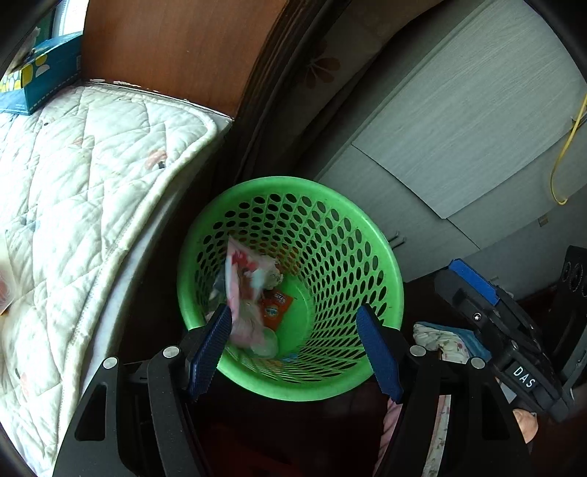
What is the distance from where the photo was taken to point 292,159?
2.253 feet

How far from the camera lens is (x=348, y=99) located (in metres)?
0.505

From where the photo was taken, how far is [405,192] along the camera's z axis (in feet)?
1.767

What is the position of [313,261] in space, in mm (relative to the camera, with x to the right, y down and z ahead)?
(38, 22, 420)

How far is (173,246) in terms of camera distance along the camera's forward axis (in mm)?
210

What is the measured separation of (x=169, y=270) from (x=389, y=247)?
27.7 centimetres

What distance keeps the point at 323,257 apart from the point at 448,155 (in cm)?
37.8

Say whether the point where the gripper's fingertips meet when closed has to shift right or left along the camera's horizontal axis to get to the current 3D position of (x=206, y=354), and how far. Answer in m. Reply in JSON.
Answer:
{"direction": "left", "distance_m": 0.034}

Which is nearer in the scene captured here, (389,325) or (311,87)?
(389,325)

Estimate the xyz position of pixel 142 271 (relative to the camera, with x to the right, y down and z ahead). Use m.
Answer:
(-0.113, 0.017, 0.143)

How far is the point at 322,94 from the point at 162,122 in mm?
409

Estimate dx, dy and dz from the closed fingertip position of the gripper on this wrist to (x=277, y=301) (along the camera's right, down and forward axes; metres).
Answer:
(-0.031, 0.070, 0.318)

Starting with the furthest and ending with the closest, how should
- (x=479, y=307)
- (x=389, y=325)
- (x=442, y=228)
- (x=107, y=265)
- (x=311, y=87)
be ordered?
(x=442, y=228), (x=311, y=87), (x=389, y=325), (x=107, y=265), (x=479, y=307)

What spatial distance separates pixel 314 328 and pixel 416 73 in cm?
54.1

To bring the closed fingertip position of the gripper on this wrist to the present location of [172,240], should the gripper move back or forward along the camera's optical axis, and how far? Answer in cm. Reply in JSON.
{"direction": "forward", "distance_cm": 7.6}

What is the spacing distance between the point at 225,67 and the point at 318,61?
32.0 centimetres

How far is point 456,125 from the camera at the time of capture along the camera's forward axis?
1.072 feet

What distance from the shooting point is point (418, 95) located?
0.312 m

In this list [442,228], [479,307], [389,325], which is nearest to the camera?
[479,307]

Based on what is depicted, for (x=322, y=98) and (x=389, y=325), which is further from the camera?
(x=322, y=98)

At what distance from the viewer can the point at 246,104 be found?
0.218 metres

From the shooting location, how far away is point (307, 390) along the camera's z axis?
0.185m

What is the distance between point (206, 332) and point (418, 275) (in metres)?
1.014

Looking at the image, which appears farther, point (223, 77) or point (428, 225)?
point (428, 225)

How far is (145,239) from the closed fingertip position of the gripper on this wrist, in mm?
119

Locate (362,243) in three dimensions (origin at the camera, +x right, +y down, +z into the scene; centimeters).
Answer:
(10.2, -1.0, 32.1)

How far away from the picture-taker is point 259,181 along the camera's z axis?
0.280 meters
